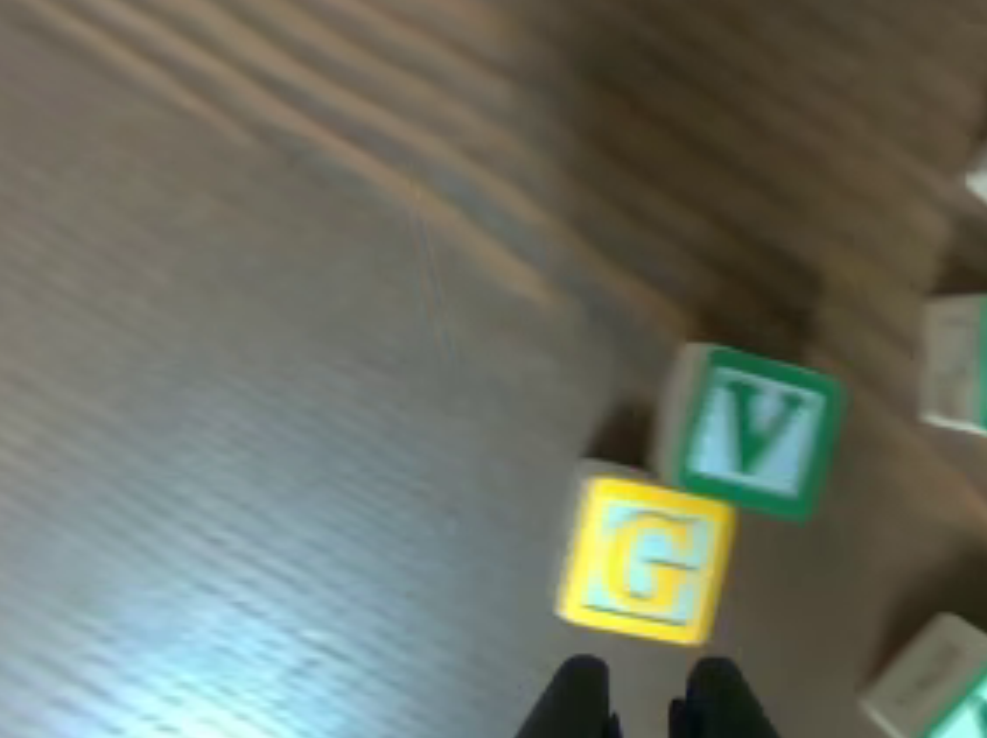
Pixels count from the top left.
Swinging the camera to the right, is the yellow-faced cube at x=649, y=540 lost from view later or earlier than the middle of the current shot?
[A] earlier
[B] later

B

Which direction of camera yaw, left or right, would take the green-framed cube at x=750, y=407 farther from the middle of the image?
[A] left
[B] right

A

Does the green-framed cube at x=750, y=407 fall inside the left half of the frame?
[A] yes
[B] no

B

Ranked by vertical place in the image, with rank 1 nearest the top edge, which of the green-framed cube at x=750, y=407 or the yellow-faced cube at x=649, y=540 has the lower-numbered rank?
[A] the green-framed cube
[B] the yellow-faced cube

A

